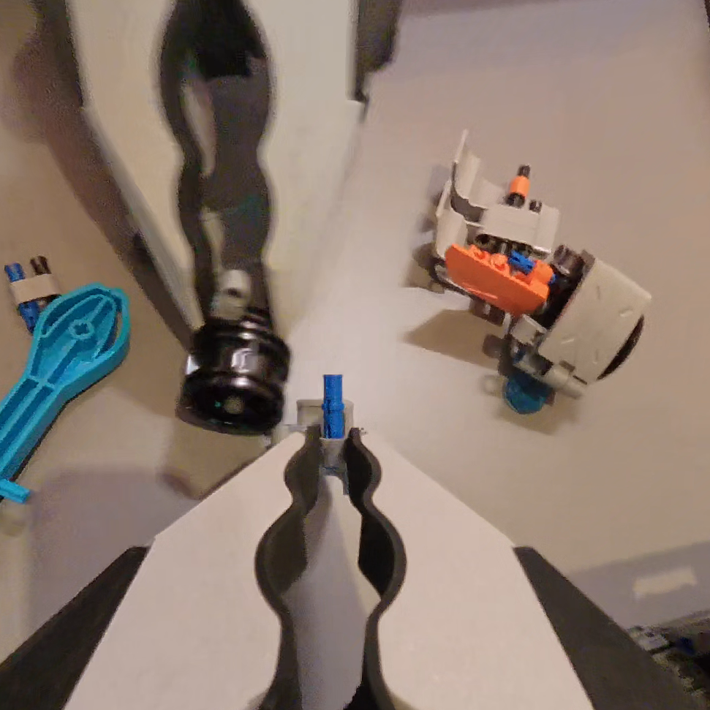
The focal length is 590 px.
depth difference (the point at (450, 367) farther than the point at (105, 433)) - 4.2 centimeters
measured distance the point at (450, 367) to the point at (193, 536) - 14.8 centimeters
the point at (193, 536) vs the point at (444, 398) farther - The point at (444, 398)
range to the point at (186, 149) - 16.6 centimeters
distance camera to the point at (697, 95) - 33.5 centimeters
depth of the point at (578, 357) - 20.7 centimeters
